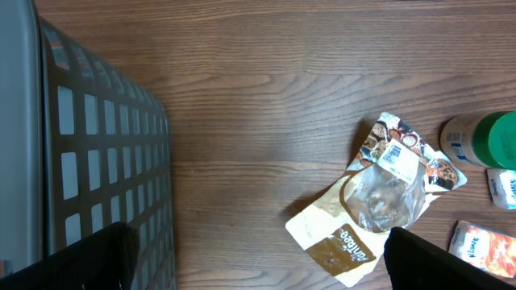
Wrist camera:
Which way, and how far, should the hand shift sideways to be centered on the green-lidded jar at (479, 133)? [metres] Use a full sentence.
Centering the tool tip on the green-lidded jar at (479, 133) calls for a sideways translation of 0.250 metres right.
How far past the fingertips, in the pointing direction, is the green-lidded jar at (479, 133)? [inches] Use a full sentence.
The approach-axis offset between the TCP and the green-lidded jar at (479, 133) is 7.9 inches.
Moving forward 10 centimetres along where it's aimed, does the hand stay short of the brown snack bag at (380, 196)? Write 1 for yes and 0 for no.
1
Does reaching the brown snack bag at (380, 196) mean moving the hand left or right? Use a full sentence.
Compared with the jaws, the brown snack bag at (380, 196) is off to the right.
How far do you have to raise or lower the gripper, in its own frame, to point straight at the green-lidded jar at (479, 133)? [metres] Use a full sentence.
The up/down move of the end effector in its own frame that lines it up with the green-lidded jar at (479, 133) is 0.044 metres down.
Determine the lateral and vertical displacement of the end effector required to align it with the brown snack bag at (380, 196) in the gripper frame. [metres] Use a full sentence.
Aligning the claw with the brown snack bag at (380, 196) in the gripper's frame takes 0.164 metres right and 0.142 metres down.
